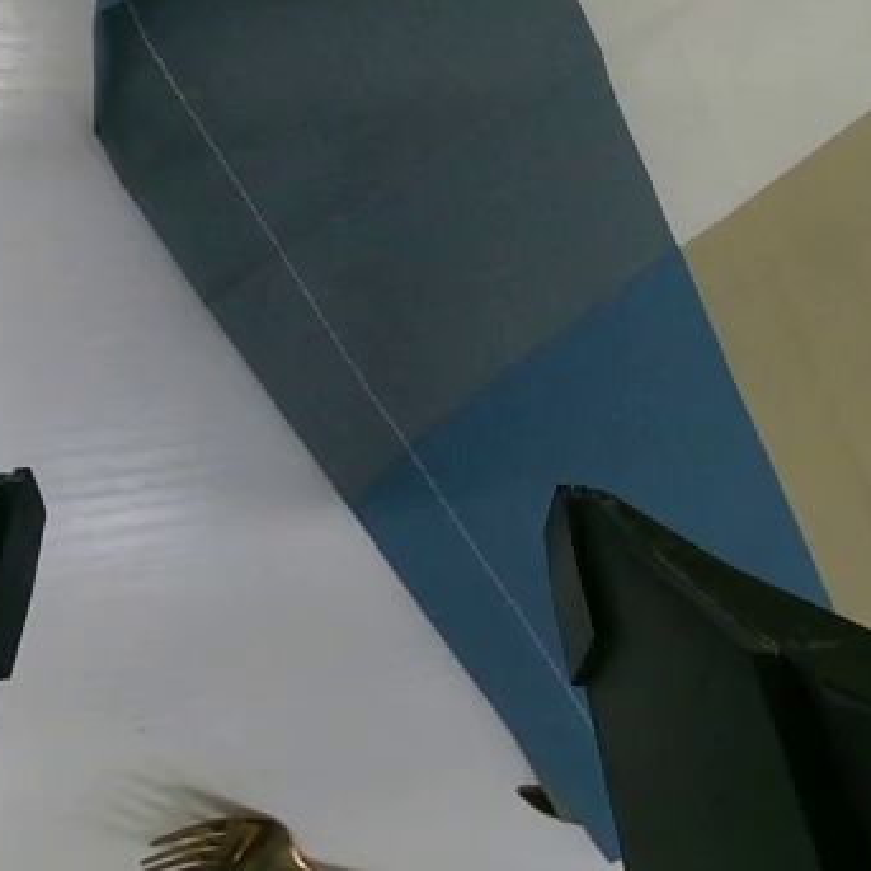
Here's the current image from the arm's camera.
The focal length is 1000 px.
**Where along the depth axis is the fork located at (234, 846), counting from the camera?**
0.292 meters

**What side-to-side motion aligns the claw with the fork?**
0.021 meters left

